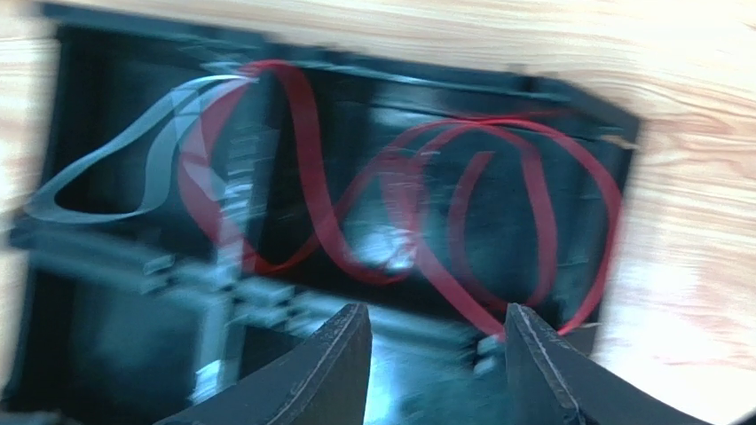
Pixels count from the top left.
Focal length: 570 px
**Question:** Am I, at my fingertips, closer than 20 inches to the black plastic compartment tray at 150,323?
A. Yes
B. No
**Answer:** A

